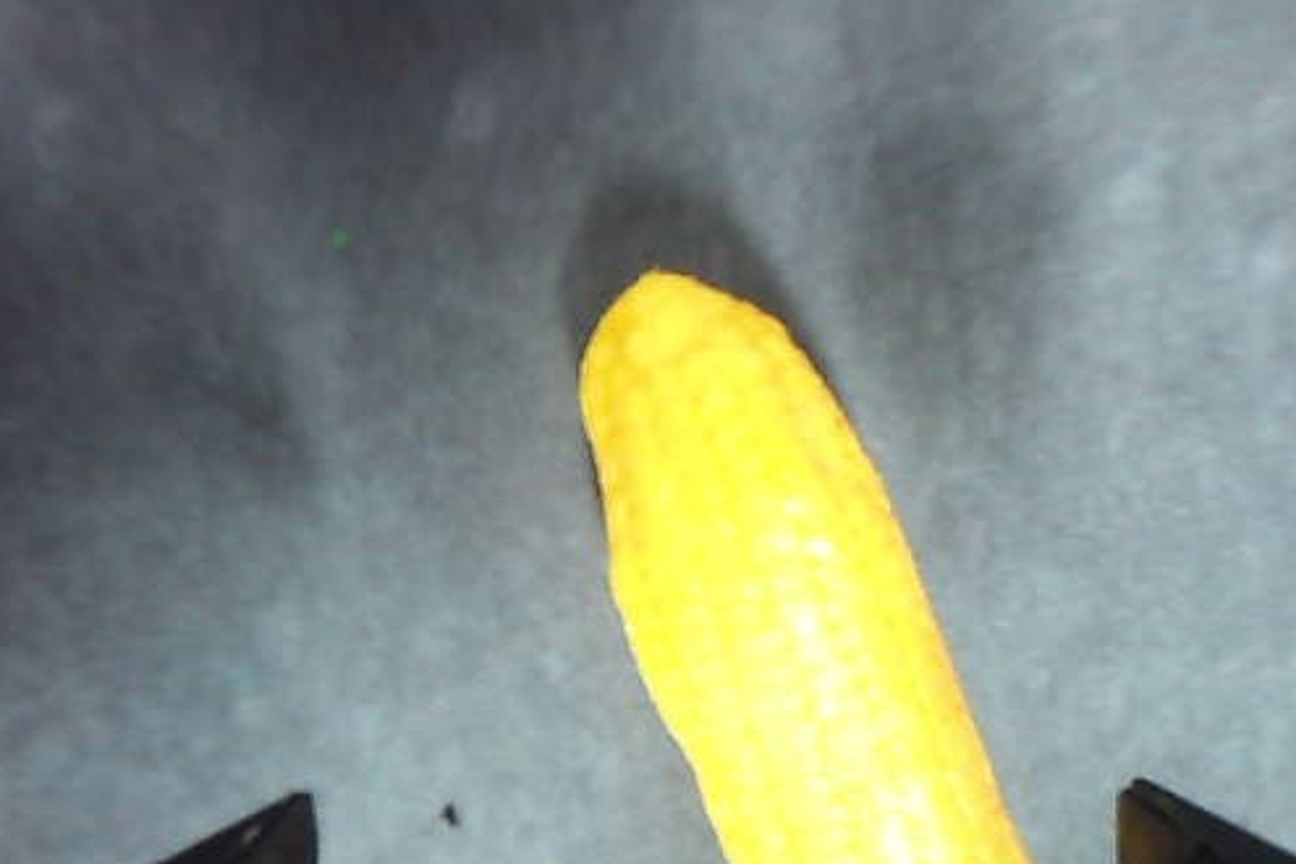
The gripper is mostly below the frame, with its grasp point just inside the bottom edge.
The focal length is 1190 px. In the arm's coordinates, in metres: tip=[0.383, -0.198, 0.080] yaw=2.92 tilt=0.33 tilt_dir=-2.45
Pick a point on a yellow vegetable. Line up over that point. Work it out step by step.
Yellow vegetable: at (786, 637)
Spot straight below the gripper: (657, 732)
Error right in the image ≈ 0.016 m
Error up in the image ≈ 0.017 m
Image right, in the arm's axes = (cos(yaw), sin(yaw)) = (cos(2.92), sin(2.92)) = (-0.976, 0.220)
Image up, in the arm's axes = (-sin(yaw), cos(yaw)) = (-0.220, -0.976)
Move = error right * image right + error up * image up = 0.016 * (-0.976, 0.220) + 0.017 * (-0.220, -0.976) = (-0.019, -0.013) m
Goal = tip + move = (0.383, -0.198) + (-0.019, -0.013) = (0.364, -0.211) m
Length of the move = sqrt((-0.019)^2 + (-0.013)^2) = 0.023 m
Lined up to begin with (within 0.02 m)? 0.023 >= 0.02, so no
